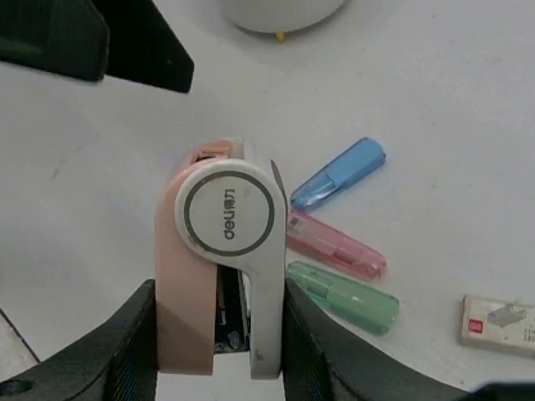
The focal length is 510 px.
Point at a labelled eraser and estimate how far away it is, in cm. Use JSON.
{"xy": [507, 327], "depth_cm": 32.0}
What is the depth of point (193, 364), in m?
0.130
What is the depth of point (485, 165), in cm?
38.9
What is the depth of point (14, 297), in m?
0.435
